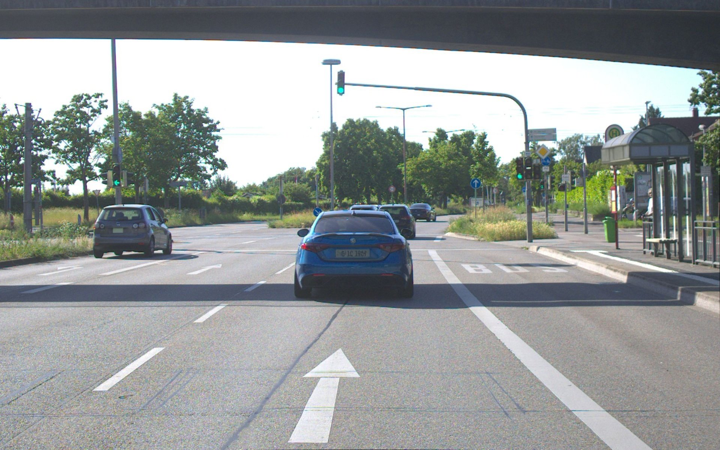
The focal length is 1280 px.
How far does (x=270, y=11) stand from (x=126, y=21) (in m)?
3.31

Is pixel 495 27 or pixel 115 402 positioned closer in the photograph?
pixel 115 402

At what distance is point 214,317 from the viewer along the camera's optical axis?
1702cm

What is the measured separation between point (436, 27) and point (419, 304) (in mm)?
11605

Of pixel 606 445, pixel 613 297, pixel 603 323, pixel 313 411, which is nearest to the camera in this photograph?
pixel 606 445

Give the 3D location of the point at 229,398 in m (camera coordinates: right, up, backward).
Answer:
(-1.02, -1.42, -10.29)

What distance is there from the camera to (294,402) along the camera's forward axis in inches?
397

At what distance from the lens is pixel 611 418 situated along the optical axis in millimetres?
9235

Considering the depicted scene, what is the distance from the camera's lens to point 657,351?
13080 millimetres

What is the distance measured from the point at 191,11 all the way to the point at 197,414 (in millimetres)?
20918

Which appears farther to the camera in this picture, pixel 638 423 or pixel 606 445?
pixel 638 423

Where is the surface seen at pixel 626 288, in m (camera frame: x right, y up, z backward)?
(4.52, -1.14, -21.64)

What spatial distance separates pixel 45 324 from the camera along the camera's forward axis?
54.4 ft

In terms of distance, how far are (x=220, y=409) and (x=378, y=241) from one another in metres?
9.49

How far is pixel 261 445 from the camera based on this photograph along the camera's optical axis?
8.46 metres

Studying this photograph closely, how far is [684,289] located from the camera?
20472mm

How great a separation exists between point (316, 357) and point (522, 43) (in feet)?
58.3

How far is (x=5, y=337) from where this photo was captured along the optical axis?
15.1m

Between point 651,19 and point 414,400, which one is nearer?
point 414,400

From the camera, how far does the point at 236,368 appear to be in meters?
12.0

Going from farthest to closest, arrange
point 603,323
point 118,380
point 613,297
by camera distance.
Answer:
point 613,297
point 603,323
point 118,380

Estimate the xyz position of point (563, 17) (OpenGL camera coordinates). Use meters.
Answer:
(4.67, 4.57, -29.10)

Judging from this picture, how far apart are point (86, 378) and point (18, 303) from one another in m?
8.96
